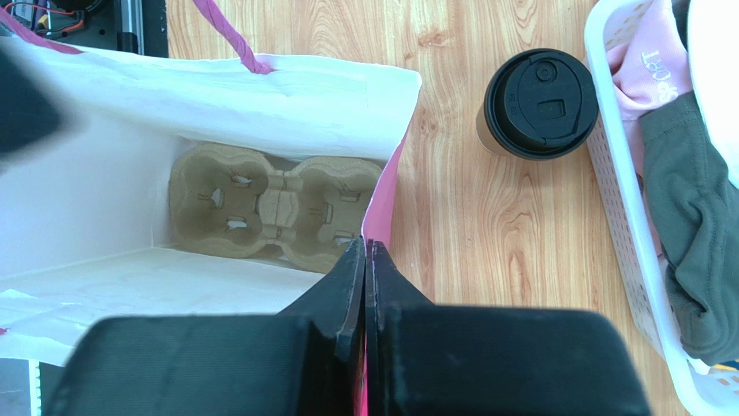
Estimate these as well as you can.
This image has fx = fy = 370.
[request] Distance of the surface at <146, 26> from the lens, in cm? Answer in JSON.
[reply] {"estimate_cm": 40.3}
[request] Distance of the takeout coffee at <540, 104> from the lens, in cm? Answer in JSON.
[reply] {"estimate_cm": 28.8}
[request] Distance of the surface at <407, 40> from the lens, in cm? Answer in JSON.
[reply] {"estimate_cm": 39.1}
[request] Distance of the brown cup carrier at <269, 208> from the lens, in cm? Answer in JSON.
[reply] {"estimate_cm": 36.7}
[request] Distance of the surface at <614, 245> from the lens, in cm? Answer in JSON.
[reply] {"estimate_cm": 37.8}
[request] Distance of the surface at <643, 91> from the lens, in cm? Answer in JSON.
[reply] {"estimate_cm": 28.3}
